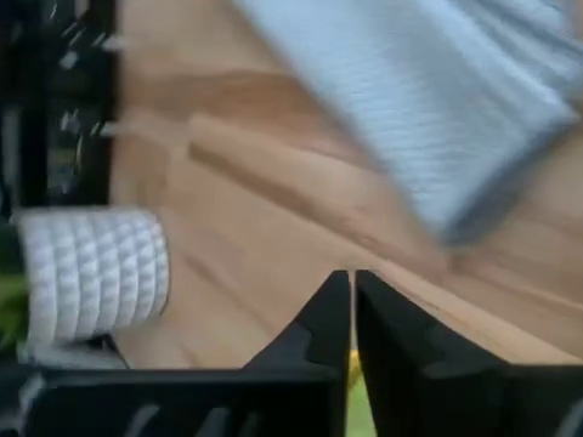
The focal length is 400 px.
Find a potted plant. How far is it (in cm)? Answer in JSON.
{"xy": [62, 279], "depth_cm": 33.2}
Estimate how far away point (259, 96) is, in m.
0.285
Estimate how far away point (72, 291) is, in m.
0.338
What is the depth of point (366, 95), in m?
0.217
